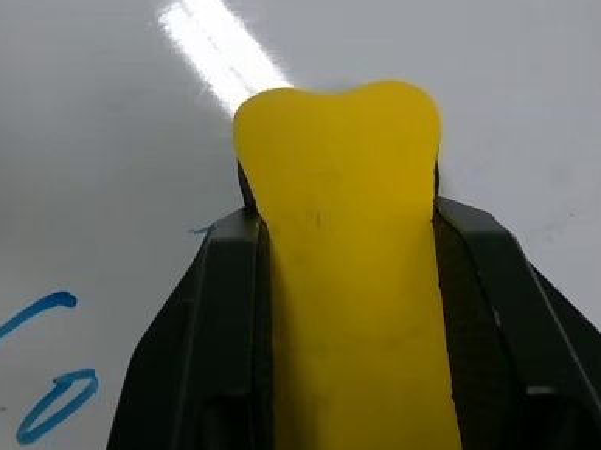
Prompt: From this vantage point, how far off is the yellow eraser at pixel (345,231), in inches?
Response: ~3.6 in.

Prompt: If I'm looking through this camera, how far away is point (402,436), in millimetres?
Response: ~84 mm.

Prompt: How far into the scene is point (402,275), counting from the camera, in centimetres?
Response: ~9.1 cm.

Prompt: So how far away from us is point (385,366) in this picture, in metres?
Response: ~0.086 m.

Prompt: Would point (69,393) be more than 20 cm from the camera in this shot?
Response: No.

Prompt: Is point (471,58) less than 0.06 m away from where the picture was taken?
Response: No.

